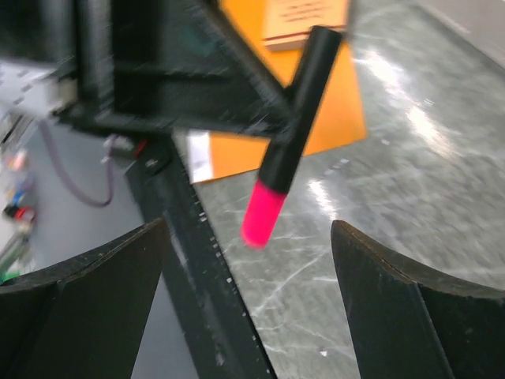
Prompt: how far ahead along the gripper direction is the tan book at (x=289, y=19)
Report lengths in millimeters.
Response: 327

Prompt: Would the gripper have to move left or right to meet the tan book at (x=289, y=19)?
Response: right

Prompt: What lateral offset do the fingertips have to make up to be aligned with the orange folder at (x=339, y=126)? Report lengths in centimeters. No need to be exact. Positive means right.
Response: 10

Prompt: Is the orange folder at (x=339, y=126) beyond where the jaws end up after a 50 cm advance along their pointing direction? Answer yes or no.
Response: No

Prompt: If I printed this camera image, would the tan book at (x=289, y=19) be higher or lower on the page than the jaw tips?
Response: Higher

